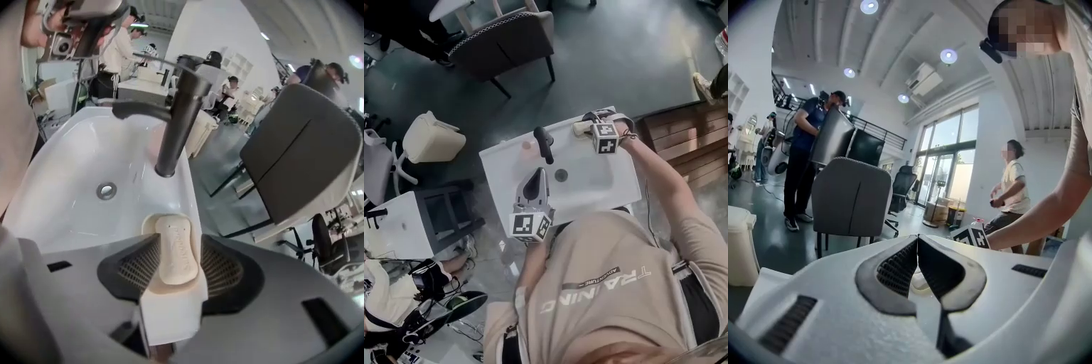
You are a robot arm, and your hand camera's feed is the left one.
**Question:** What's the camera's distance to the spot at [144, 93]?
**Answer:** 70.0 cm from the camera.

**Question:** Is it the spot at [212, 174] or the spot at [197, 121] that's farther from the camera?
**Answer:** I think the spot at [212, 174].

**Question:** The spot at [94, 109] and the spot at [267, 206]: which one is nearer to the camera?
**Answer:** That would be the spot at [94, 109].

